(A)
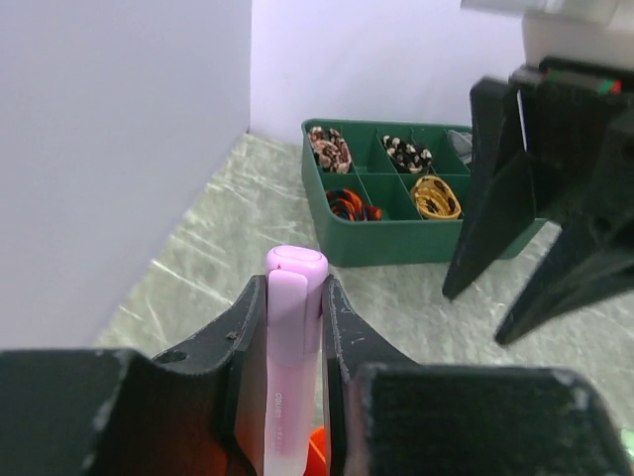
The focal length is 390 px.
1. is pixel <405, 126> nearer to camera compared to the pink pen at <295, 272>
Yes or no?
No
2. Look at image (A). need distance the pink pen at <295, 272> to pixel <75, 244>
11.1 in
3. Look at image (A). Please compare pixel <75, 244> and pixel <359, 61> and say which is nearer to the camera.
Pixel <75, 244>
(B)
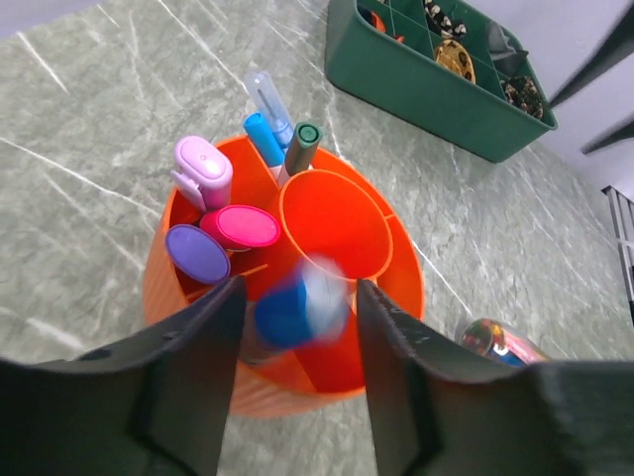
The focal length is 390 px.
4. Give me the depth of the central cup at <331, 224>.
8.1 in
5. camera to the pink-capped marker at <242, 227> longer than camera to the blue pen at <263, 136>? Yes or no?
No
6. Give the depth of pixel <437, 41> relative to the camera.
19.8 in
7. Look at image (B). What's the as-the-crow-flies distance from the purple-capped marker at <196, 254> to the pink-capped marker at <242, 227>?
0.8 in
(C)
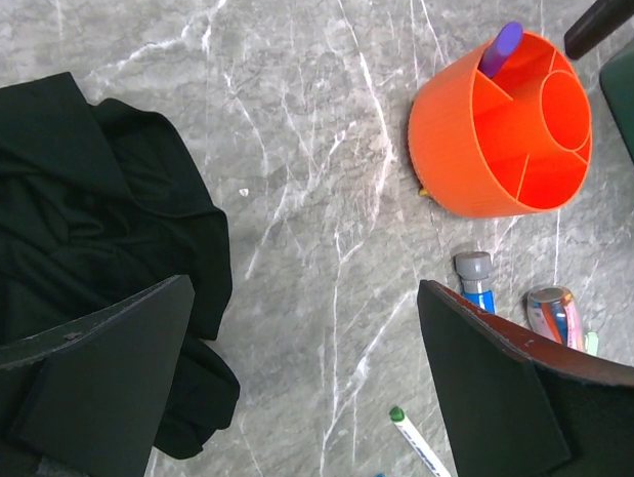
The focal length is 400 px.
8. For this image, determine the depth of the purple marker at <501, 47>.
10.7 in
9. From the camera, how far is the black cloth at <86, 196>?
9.3 in
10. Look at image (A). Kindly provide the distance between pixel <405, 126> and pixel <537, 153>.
17.1 in
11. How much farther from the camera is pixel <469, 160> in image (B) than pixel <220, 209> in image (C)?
9.0 in
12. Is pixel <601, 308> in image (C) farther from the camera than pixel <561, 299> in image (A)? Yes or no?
Yes
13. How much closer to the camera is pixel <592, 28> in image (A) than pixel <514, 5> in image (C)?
12.6 in
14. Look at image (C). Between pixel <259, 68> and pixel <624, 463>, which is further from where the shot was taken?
Pixel <259, 68>
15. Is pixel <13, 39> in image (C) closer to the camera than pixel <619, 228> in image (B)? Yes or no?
Yes
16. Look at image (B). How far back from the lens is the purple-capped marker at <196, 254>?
5.7 in
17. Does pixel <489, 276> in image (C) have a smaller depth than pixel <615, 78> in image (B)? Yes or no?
Yes
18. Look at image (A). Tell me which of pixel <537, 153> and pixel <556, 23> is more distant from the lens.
Pixel <537, 153>
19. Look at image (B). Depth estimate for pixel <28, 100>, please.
10.7 in
